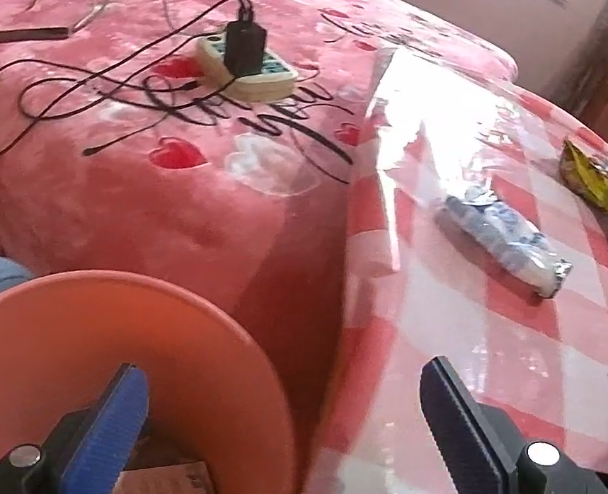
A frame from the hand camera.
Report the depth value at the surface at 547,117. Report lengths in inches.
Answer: 21.5 inches
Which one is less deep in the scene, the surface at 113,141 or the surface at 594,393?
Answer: the surface at 594,393
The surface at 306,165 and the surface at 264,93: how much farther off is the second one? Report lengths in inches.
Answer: 3.8 inches
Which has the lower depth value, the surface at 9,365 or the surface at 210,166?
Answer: the surface at 9,365
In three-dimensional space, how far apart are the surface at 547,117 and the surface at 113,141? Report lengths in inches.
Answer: 22.6 inches
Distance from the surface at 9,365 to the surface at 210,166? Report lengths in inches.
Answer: 9.4 inches
